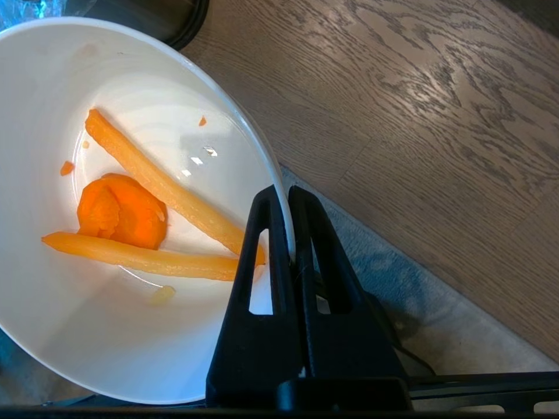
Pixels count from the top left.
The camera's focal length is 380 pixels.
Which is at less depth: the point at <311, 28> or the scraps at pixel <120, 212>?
It looks like the scraps at pixel <120, 212> is nearer.

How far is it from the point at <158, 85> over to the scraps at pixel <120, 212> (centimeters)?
Approximately 5 centimeters.

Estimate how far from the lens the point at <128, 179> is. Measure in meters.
I'd estimate 0.14 meters.

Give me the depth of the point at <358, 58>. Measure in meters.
Close to 0.69 meters.

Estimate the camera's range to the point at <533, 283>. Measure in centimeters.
Around 71 centimeters.

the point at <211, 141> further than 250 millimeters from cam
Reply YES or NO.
NO

